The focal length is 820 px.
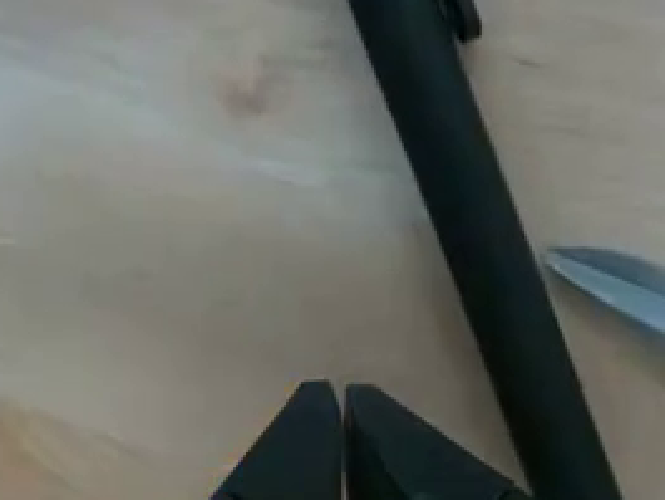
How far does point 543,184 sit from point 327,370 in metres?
0.04

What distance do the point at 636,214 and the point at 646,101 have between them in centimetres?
1.3

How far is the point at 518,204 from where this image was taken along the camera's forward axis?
0.10 m

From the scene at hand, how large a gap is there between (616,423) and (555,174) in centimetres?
3.2

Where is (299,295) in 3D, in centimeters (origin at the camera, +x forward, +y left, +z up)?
(11.1, 0.5, -0.6)

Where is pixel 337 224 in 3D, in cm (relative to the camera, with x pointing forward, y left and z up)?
(10.9, 0.0, 0.3)

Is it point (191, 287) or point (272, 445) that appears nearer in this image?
point (272, 445)

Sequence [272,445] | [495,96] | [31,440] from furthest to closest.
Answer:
[31,440] → [495,96] → [272,445]

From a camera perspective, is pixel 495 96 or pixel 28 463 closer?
pixel 495 96

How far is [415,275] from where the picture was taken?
0.11m

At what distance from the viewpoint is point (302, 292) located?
0.364 feet

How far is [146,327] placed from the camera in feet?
0.38

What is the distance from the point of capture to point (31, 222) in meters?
0.12

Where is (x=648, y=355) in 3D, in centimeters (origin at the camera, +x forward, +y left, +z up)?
(10.2, -3.9, -1.3)

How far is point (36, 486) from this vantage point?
0.405 ft

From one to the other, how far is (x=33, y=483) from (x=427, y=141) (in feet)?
0.26

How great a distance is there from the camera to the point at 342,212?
0.11 meters

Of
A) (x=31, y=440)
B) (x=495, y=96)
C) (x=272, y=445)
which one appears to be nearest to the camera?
(x=272, y=445)

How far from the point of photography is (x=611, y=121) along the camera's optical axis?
3.94 inches

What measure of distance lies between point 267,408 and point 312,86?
4.4cm

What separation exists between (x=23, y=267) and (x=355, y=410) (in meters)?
0.06

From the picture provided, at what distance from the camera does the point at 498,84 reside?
10.3cm

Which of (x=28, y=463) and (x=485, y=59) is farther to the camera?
(x=28, y=463)
